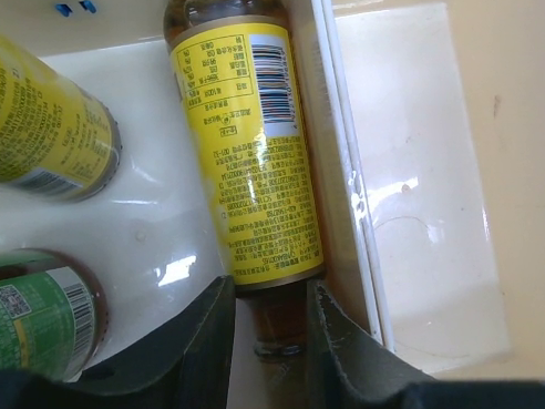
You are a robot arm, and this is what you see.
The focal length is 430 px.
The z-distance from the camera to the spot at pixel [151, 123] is 17.9 centimetres.
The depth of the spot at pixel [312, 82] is 12.9 centimetres.
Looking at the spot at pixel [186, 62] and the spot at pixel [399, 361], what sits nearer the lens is the spot at pixel [399, 361].
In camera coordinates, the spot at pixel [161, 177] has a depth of 17.9 centimetres.
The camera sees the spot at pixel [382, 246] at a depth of 18.1 centimetres.
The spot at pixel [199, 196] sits 17.9 centimetres from the camera.
